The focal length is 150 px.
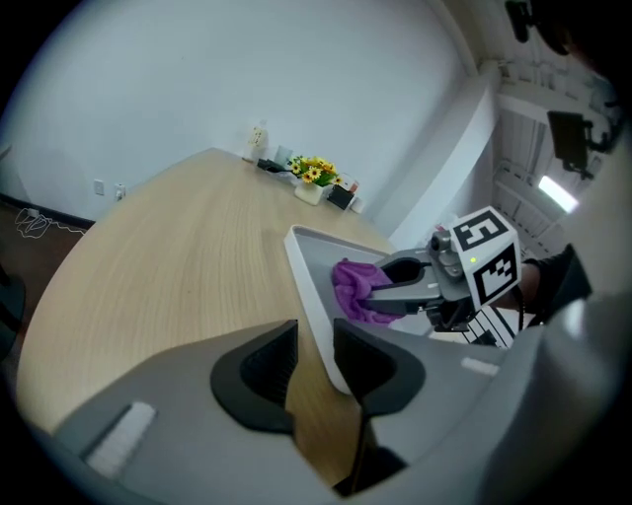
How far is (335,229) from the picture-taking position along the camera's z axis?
0.474m

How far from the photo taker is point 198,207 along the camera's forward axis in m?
0.209

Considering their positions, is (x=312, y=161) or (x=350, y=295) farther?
(x=312, y=161)

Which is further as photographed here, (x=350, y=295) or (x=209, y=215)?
(x=209, y=215)

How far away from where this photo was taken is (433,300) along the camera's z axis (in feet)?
0.430

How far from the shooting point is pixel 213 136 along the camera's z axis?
0.528 meters

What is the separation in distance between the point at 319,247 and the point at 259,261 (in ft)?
0.419

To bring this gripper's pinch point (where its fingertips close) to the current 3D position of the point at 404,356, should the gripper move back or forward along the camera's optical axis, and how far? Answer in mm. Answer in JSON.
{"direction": "back", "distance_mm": 62}

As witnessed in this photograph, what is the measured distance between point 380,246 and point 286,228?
1.510ft

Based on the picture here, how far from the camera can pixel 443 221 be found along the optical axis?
1.508 m

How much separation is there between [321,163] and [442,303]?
0.505 m

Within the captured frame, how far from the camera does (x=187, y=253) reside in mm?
142

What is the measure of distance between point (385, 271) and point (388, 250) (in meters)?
0.499

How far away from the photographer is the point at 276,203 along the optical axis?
393 millimetres

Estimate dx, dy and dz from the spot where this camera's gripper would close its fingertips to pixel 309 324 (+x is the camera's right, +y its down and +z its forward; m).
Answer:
(-0.016, 0.029, 0.049)

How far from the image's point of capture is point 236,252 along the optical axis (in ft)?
0.611

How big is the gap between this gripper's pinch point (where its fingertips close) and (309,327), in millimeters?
59

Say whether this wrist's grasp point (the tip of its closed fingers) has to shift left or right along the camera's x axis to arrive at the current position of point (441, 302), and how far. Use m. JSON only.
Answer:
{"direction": "right", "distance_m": 0.126}

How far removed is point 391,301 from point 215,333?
0.179 meters

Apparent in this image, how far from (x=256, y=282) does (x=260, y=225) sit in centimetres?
13.5

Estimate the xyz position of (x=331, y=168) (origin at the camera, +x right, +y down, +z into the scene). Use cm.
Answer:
(5.5, -30.9, 50.7)

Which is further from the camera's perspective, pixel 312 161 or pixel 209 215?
pixel 312 161

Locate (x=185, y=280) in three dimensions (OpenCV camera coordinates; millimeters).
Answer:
(-132, 29, 120)

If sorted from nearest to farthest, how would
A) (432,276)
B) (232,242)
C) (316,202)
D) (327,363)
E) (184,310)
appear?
1. (184,310)
2. (327,363)
3. (432,276)
4. (232,242)
5. (316,202)

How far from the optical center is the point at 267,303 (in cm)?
15.5

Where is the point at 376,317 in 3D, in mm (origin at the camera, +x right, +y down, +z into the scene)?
(77, 84, 173)

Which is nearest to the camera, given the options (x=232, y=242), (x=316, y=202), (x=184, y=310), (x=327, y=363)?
(x=184, y=310)
